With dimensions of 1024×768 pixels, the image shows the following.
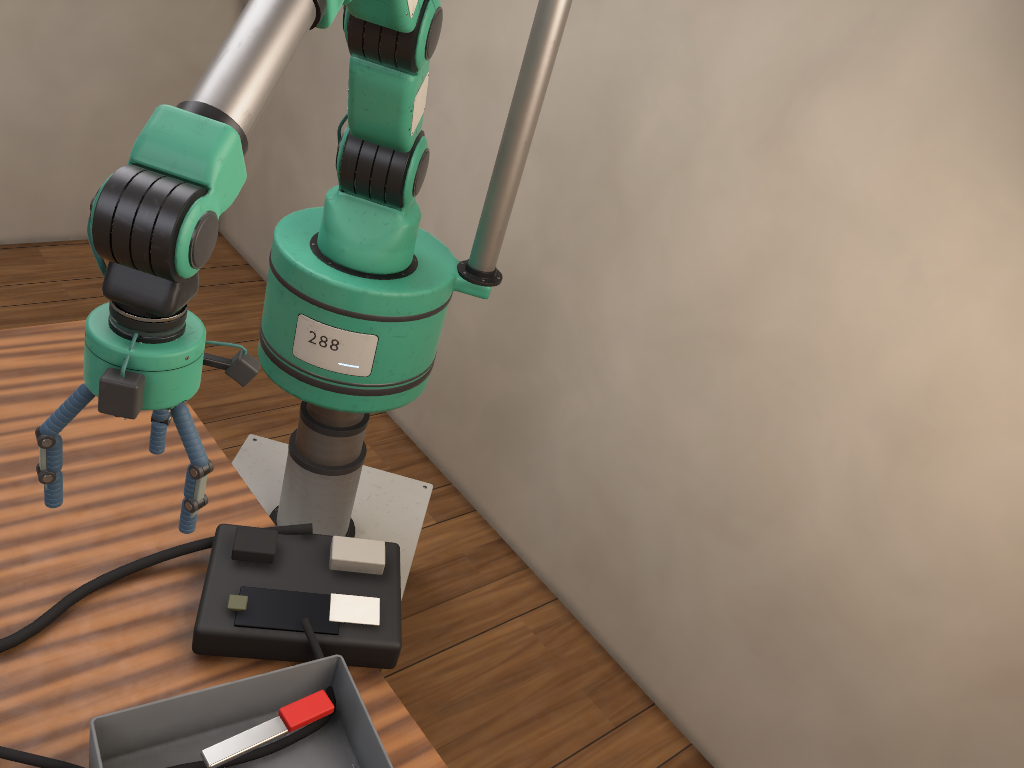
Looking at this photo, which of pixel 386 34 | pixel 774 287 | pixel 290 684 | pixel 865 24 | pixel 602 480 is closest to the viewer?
pixel 290 684

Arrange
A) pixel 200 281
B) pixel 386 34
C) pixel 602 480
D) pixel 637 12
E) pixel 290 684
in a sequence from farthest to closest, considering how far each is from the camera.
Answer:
pixel 200 281, pixel 602 480, pixel 637 12, pixel 386 34, pixel 290 684

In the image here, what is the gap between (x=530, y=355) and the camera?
2.404 meters

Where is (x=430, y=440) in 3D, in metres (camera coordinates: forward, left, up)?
(2.832, 0.261, -0.181)

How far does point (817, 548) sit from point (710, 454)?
308 millimetres

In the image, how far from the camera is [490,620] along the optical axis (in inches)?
92.74

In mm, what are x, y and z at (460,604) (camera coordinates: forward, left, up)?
(2374, 138, -592)

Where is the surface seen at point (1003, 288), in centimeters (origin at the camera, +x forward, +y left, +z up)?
(148.5, -82.5, 16.0)

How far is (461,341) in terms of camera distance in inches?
103.25

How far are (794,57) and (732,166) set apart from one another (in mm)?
239

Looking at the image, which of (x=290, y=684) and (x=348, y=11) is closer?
(x=290, y=684)

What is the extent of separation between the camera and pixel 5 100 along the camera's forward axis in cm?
295.6

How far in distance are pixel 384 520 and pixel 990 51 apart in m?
1.531

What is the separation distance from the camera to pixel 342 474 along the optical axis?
6.025 ft

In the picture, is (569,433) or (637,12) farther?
(569,433)

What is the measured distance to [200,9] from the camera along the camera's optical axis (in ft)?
10.439

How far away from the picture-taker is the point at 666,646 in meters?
2.208

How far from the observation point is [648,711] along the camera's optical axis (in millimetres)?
2246

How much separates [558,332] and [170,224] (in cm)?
165.4

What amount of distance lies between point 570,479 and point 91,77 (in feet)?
7.259

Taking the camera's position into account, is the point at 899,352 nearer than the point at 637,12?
Yes

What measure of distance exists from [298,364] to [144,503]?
0.357m

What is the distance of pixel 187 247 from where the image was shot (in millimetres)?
715
